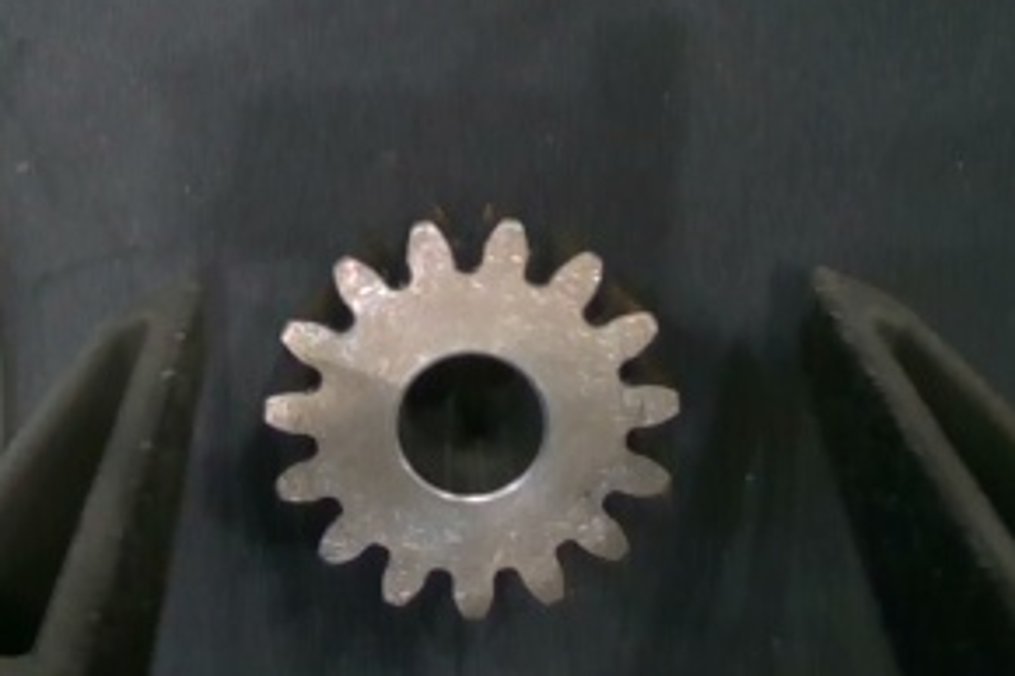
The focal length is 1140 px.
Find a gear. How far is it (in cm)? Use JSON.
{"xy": [495, 530], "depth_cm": 12.2}
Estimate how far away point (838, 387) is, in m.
0.112
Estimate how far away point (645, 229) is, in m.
0.134
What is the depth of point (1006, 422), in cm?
9.8
